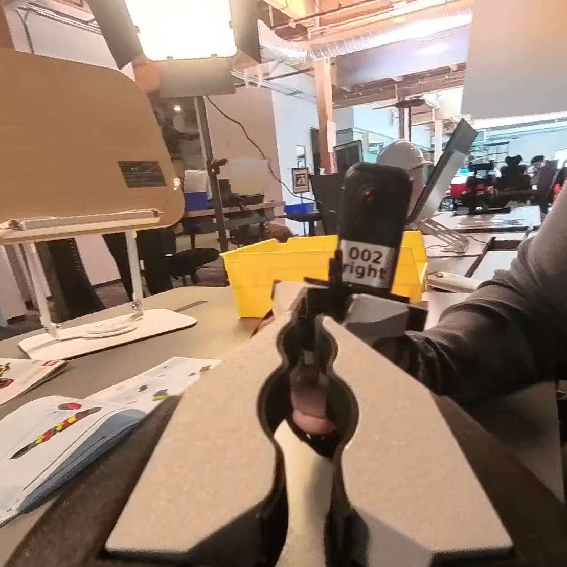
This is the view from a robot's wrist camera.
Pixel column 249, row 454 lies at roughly 7.6 centimetres from the camera.
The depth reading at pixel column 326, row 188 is 271.9 centimetres.
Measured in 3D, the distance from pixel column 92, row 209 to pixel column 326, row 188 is 221.2 centimetres.
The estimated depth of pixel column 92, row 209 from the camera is 62.6 centimetres.
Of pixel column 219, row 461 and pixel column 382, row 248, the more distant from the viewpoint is pixel column 382, row 248.
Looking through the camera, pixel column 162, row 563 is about 5.7 centimetres away.
